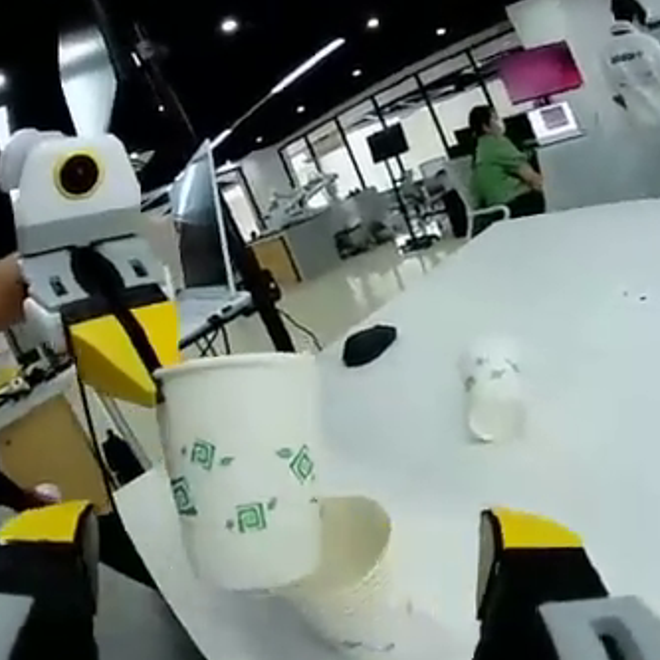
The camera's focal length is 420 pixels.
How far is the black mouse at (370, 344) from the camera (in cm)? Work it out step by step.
Physical size ≈ 8.8 cm
Endpoints: (343, 353), (396, 336)
Size in pixels = √((396 - 343)² + (353 - 336)²) = 56 px
Distance from the camera = focal length × physical size / size in pixels = 420 × 8.8 / 56 = 66.0 cm
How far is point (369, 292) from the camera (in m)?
3.601
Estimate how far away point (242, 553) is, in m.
0.123
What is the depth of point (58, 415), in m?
1.602
